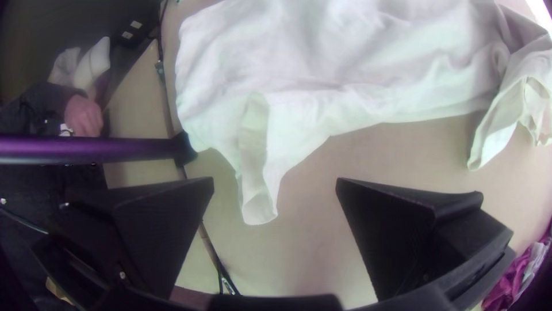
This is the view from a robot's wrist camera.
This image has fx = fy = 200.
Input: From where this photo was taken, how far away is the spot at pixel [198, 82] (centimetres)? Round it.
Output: Estimated at 17 cm.
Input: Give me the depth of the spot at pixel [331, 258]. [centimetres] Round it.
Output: Its depth is about 19 cm.
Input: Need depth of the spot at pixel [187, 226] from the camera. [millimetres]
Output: 76 mm.
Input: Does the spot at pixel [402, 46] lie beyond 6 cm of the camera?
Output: yep
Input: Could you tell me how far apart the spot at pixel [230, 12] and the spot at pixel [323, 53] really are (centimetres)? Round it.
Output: About 13 cm.
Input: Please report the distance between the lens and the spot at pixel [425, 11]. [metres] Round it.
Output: That's 0.14 m.
